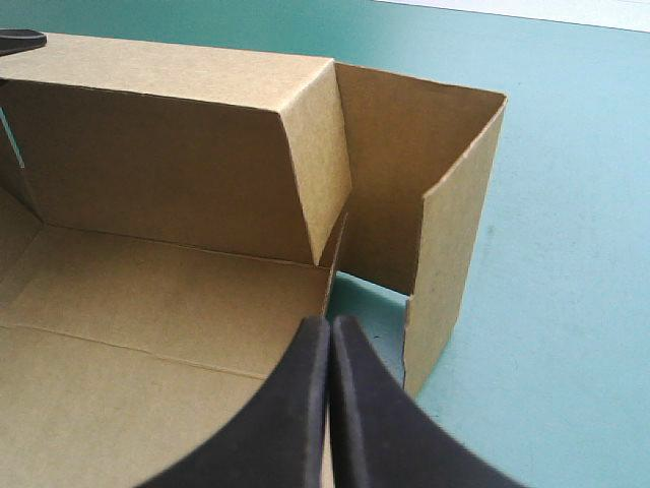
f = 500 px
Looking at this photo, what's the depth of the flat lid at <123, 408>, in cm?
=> Depth: 30.8 cm.
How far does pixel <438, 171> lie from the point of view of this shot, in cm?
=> Its depth is about 31.0 cm.
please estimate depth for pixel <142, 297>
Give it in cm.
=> It's 35.1 cm away.
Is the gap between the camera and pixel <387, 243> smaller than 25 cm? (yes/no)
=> no
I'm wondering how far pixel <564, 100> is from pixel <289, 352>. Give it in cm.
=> Just about 53.4 cm.
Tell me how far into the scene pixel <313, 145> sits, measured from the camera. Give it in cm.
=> Somewhere near 28.1 cm.
